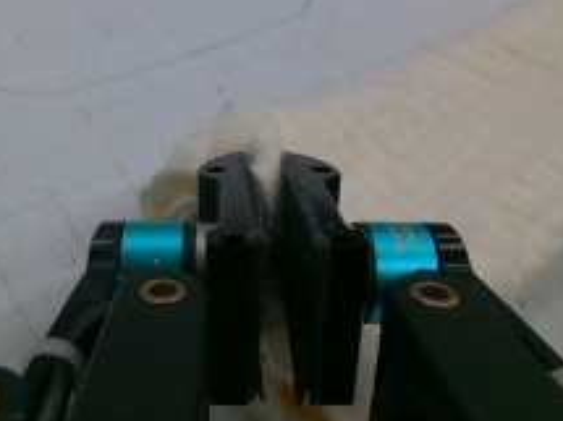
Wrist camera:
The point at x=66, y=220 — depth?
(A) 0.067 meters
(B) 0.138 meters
(B) 0.138 meters
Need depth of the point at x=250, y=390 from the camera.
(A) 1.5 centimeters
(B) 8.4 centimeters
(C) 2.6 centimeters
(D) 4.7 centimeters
(B) 8.4 centimeters
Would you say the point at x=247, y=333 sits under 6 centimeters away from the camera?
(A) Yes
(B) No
(B) No
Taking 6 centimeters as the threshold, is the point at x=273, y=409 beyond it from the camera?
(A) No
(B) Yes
(B) Yes
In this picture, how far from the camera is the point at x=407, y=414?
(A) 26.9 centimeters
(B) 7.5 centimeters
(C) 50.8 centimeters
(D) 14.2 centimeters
(B) 7.5 centimeters
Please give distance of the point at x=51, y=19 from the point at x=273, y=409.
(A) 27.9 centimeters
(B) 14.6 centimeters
(B) 14.6 centimeters
